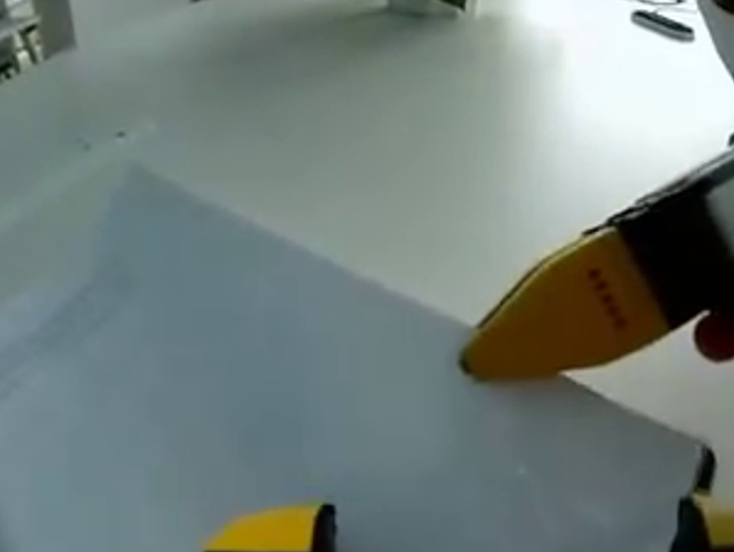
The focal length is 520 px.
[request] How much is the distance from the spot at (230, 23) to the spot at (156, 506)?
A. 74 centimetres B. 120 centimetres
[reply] A.
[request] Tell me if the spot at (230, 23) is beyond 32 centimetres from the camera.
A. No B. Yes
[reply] B.
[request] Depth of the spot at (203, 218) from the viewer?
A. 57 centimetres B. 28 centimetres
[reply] B.
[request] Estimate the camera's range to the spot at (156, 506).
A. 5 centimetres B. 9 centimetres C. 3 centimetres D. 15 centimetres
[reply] D.
